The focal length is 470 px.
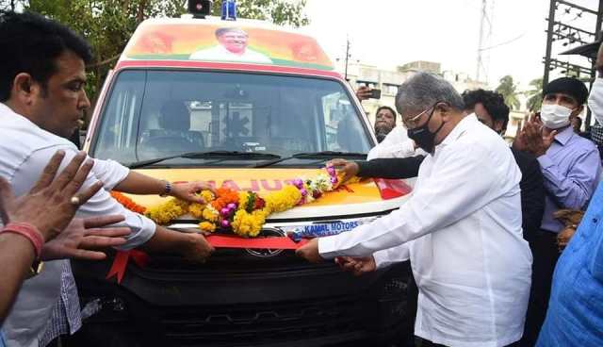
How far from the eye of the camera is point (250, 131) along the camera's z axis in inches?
130

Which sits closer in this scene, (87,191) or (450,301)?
(87,191)

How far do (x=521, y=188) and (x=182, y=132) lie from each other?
220 cm

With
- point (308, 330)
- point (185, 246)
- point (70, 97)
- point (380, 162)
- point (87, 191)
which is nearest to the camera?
point (87, 191)

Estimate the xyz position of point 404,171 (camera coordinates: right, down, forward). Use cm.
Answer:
(70, -2, 315)

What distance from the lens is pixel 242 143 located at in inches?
126

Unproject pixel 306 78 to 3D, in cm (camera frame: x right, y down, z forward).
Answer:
(4, -74, 366)

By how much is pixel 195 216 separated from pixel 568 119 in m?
2.42

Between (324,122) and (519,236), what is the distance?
6.10 ft

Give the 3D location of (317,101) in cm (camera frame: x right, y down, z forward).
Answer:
(12, -57, 368)

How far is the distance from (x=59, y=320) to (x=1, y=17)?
1.30m

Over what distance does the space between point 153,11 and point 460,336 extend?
12.6 metres

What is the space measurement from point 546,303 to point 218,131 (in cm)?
245

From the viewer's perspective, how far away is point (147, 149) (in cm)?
302

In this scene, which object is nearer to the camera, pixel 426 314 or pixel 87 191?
pixel 87 191

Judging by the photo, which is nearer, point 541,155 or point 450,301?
point 450,301

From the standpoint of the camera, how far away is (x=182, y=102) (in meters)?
3.31

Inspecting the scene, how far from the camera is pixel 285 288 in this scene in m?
2.40

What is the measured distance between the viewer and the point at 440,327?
2111mm

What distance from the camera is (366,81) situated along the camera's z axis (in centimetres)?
4094

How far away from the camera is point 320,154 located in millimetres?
3211

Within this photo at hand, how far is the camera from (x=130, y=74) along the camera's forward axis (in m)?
3.36

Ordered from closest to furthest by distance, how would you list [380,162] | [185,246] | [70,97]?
[70,97]
[185,246]
[380,162]
